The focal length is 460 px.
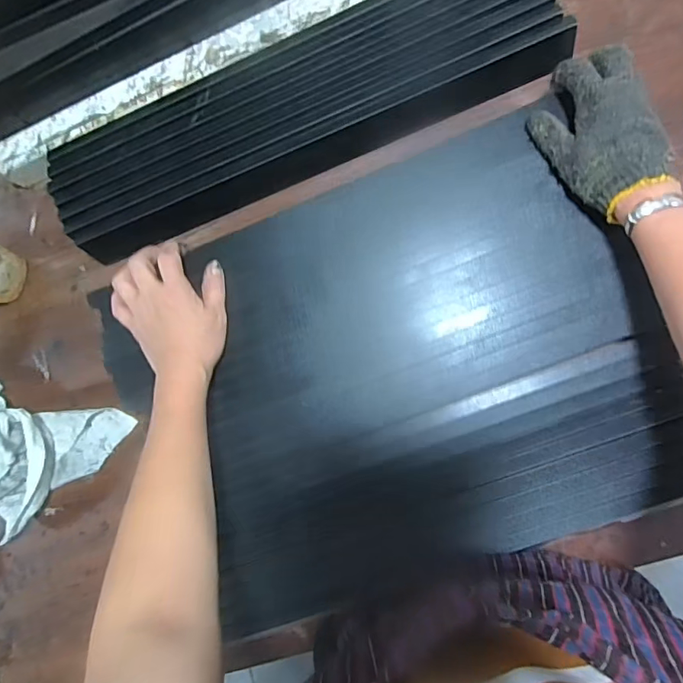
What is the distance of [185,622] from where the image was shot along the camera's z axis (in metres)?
0.305

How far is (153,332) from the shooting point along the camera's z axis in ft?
1.531

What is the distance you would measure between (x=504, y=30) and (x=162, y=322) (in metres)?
0.446

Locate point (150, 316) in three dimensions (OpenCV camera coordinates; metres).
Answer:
(-0.184, -0.024, 0.470)

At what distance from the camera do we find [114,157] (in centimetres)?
52.3

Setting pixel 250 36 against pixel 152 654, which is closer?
pixel 152 654

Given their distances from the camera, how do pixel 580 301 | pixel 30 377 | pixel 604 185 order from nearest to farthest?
1. pixel 604 185
2. pixel 580 301
3. pixel 30 377

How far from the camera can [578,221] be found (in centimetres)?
42.9

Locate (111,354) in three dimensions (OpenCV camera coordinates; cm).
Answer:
(-24.4, 1.4, 51.6)

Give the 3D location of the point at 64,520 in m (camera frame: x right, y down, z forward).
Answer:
(-0.329, 0.215, 0.577)

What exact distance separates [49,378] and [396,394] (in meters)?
0.425

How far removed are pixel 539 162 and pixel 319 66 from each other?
0.243m

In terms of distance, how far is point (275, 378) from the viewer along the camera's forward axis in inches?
19.07

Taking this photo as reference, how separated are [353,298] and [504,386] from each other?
17.5 centimetres

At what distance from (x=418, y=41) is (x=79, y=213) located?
0.404 meters

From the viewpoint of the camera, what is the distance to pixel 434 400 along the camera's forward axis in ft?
1.486

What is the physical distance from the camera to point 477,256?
44.9cm

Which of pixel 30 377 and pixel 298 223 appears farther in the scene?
pixel 30 377

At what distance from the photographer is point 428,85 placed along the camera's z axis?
46.9cm

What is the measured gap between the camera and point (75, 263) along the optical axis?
586 mm

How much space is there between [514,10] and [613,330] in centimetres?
33.2

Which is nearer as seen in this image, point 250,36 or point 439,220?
point 439,220

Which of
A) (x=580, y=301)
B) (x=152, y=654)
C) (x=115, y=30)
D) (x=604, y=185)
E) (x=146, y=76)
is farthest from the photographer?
(x=146, y=76)
